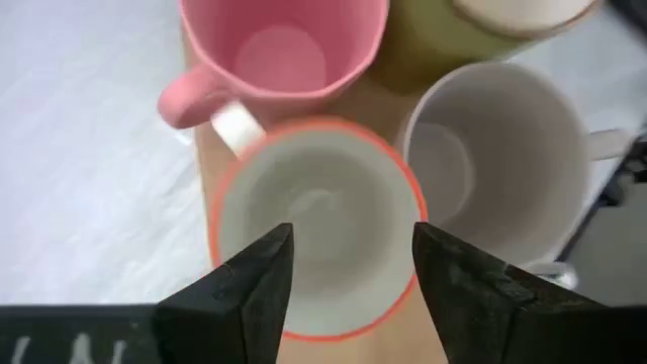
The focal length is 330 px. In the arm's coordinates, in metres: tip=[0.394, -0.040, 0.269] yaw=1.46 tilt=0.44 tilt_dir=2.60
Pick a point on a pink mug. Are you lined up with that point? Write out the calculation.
Pink mug: pixel (286, 50)
Where the gripper would land: (289, 213)
Offset right in the picture ≈ -0.017 m
Offset up in the picture ≈ 0.115 m
Picture right, in the arm's axes = (cos(yaw), sin(yaw)) = (cos(1.46), sin(1.46)) = (0.111, 0.994)
Picture up, in the arm's axes = (-sin(yaw), cos(yaw)) = (-0.994, 0.111)
Move = offset right × picture right + offset up × picture up = -0.017 × (0.111, 0.994) + 0.115 × (-0.994, 0.111) = (-0.116, -0.004) m
New position = tip + move = (0.394, -0.040) + (-0.116, -0.004) = (0.278, -0.044) m
Length of the move = √((-0.116)² + (-0.004)²) = 0.116 m
Lined up (within 0.02 m)? 0.116 ≥ 0.02, so no
